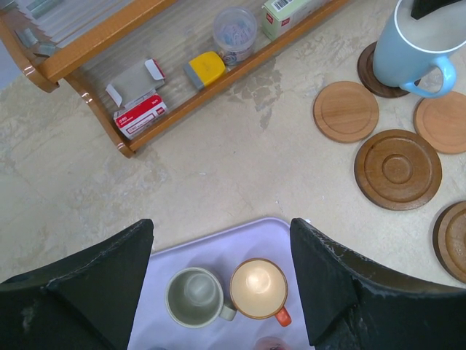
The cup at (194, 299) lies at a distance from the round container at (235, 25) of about 37 centimetres.
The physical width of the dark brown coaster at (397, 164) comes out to 11 centimetres.
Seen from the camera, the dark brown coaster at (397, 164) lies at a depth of 38 centimetres.
